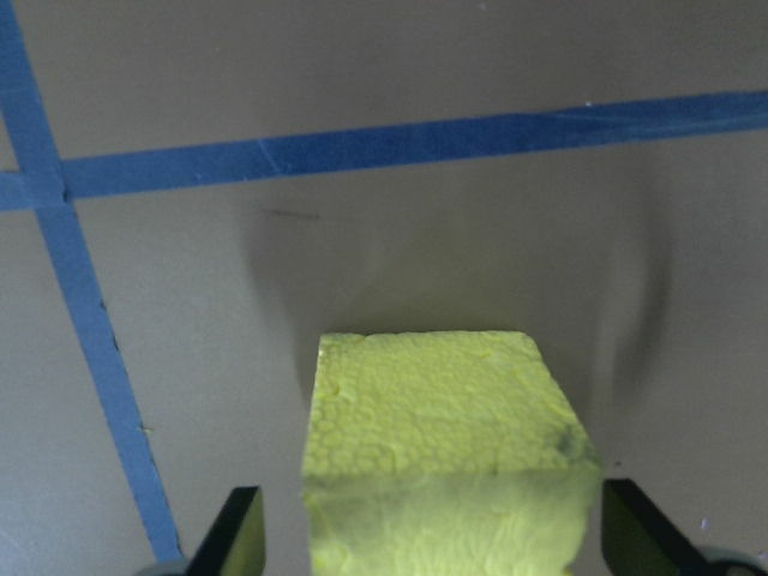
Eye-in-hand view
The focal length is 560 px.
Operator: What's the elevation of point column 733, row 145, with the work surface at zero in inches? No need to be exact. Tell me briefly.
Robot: It's 0in up.
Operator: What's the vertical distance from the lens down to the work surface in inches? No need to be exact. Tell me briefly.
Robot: The camera is at 6in.
